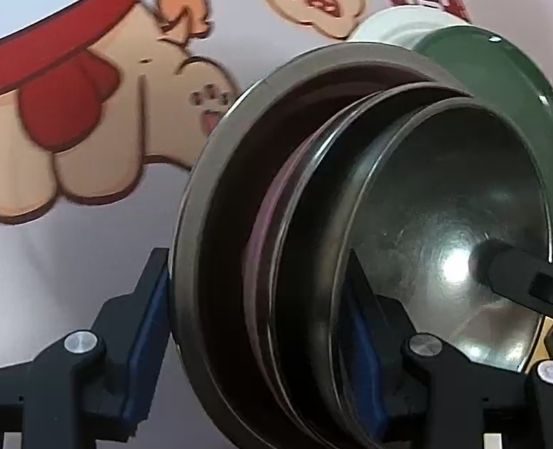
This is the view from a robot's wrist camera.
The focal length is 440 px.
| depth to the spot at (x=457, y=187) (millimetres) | 144 |
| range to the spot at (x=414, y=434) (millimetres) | 74 |
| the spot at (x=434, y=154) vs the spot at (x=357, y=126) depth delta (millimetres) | 28 |
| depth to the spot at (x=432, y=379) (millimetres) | 74 |
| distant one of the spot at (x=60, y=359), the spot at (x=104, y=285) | spot at (x=104, y=285) |
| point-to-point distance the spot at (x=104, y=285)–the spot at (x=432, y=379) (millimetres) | 157 |
